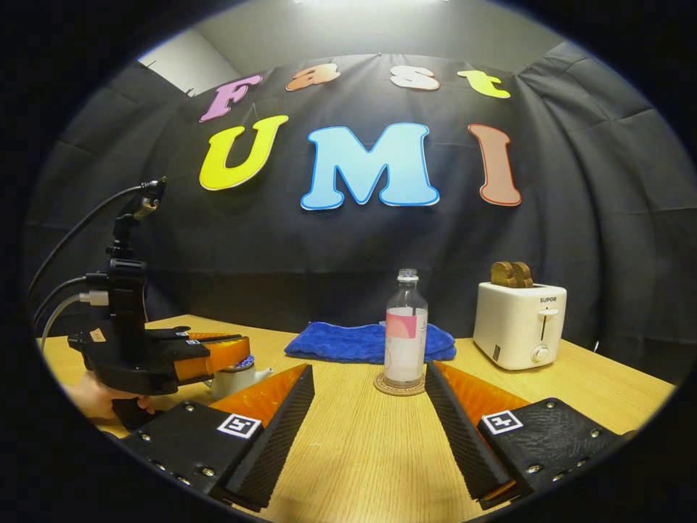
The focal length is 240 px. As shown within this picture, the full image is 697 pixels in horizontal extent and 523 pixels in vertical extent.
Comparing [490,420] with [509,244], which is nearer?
[490,420]

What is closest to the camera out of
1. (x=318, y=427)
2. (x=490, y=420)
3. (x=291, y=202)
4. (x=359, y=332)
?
(x=490, y=420)

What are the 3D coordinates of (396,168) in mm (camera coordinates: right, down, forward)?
(124, -280, 556)

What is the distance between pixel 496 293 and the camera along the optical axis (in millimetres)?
363

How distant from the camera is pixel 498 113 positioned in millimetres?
523

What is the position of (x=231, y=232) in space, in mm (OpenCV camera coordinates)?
(-352, -98, 621)

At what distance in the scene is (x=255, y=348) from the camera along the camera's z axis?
458 mm

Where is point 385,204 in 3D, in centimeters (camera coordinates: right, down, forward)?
(9.2, -16.3, 55.6)

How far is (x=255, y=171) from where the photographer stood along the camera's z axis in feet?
1.973

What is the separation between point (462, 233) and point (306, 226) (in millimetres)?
405

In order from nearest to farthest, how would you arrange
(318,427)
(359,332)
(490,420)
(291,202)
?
(490,420) < (318,427) < (359,332) < (291,202)

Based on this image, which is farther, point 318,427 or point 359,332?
point 359,332

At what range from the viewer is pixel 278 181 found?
0.599 metres

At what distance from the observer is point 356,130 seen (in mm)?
583

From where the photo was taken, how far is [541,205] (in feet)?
1.642

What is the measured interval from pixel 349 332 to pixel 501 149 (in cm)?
75.7

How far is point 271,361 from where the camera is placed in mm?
397

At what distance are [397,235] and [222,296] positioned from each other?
55.2 centimetres

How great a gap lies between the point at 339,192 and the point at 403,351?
0.456 m

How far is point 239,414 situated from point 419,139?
723mm

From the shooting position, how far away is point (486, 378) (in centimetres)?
28.8

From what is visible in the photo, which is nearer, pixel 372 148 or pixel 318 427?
pixel 318 427

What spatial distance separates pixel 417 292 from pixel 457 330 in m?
0.333
